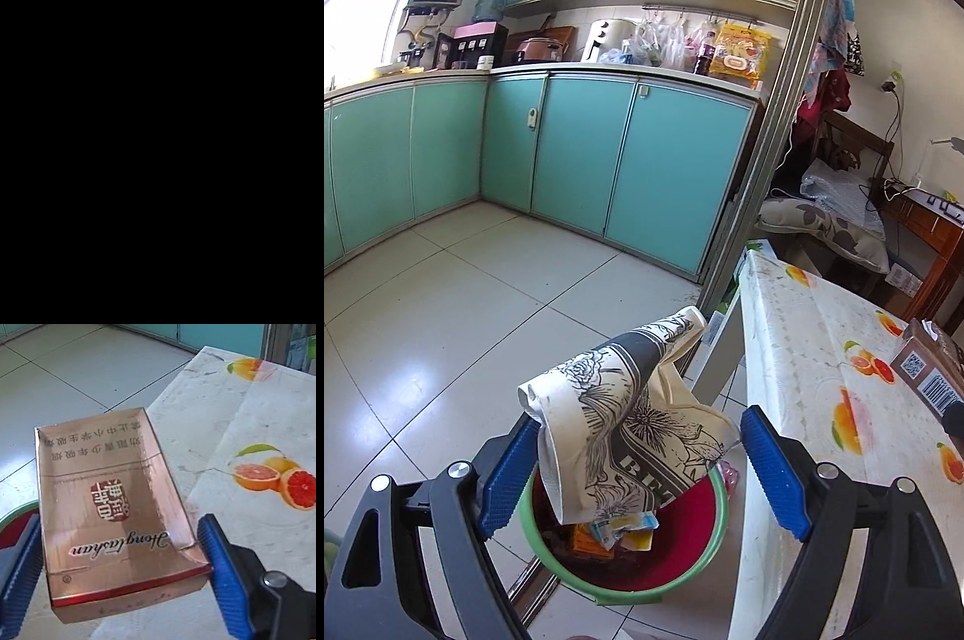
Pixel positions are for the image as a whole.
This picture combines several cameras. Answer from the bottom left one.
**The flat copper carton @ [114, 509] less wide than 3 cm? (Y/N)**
N.

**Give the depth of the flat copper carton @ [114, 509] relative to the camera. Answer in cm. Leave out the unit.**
11.1

